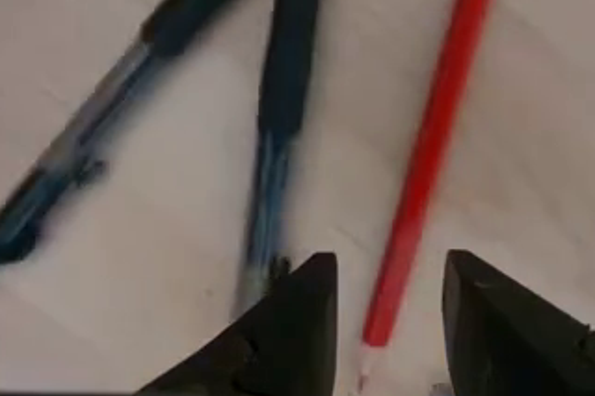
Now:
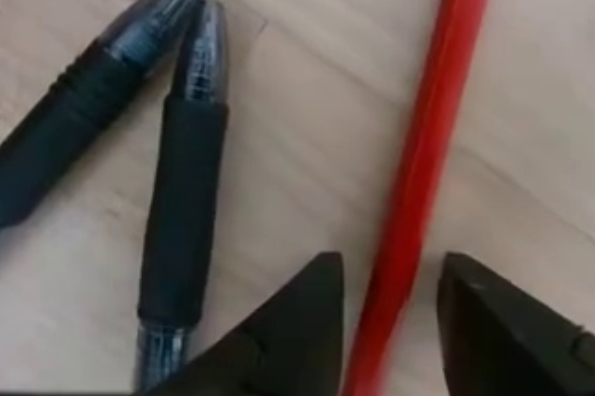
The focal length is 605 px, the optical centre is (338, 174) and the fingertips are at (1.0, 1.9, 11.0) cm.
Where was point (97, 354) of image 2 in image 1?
[226, 160]
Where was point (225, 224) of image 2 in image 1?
[321, 58]
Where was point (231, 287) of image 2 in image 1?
[323, 106]
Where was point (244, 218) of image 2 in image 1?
[334, 54]
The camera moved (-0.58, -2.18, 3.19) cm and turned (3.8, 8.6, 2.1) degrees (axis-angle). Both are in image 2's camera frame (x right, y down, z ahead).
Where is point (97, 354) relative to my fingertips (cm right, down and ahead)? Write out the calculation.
Same point in image 1: (226, 160)
Lens distortion: small
Corrected for the turn = (226, 160) rotated by (-3.8, -8.6, -2.1) degrees = (129, 206)
Shift in y = 206 - 354 = -148 px
Pixels from centre = 206 - 174 = 32 px
Depth = (focal length * move down - pixels from centre * move ahead) / shift = (605 * (-2.18) - 32 * 3.19) / (-148) = (-1318.9 - 102.08) / (-148) = -1420.98 / (-148) = 9.6 cm
Right of the camera = (x - centre x) * depth / focal length = (97 - 338) * 9.6 / 605 = -3.8 cm
Down from the camera = (y - centre y) * depth / focal length = (354 - 174) * 9.6 / 605 = 2.9 cm
Offset = (right, down, depth) - fingertips = (-3.8, 2.9, 9.6) - (1.0, 1.9, 11.0) = (-4.8, 1.0, -1.4) cm
Between the fingers? maybe
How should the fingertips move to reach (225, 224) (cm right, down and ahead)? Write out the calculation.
Same point in image 1: (321, 58)
Lens distortion: small
Corrected for the turn = (321, 58) rotated by (-3.8, -8.6, -2.1) degrees = (226, 100)
Shift in y = 100 - 224 = -124 px
Pixels from centre = 100 - 174 = -74 px
Depth = (focal length * move down - pixels from centre * move ahead) / shift = (605 * (-2.18) - (-74) * 3.19) / (-124) = (-1318.9 - (-236.06)) / (-124) = -1082.84 / (-124) = 8.7 cm
Right of the camera = (x - centre x) * depth / focal length = (225 - 338) * 8.7 / 605 = -1.6 cm
Down from the camera = (y - centre y) * depth / focal length = (224 - 174) * 8.7 / 605 = 0.7 cm
Offset = (right, down, depth) - fingertips = (-1.6, 0.7, 8.7) - (1.0, 1.9, 11.0) = (-2.6, -1.2, -2.3) cm
Between the fingers? no
